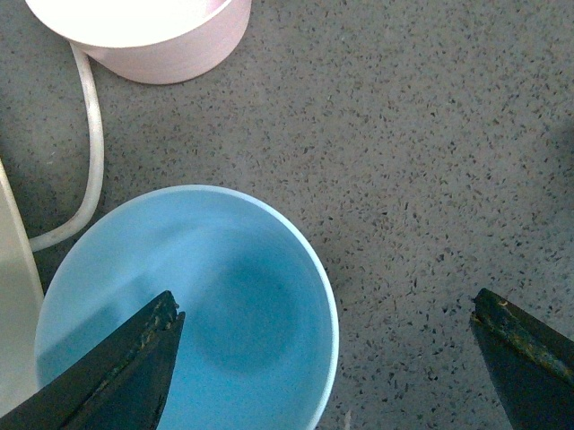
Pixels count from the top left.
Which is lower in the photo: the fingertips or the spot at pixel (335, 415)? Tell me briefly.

In the photo, the spot at pixel (335, 415) appears lower than the fingertips.

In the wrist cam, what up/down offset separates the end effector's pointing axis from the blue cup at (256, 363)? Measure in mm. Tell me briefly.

68mm down in the wrist view.

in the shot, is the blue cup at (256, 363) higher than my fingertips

No.

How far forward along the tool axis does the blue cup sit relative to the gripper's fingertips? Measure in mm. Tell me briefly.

About 31mm along the axis.

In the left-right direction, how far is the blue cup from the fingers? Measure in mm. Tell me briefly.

From here, 23mm to the left.

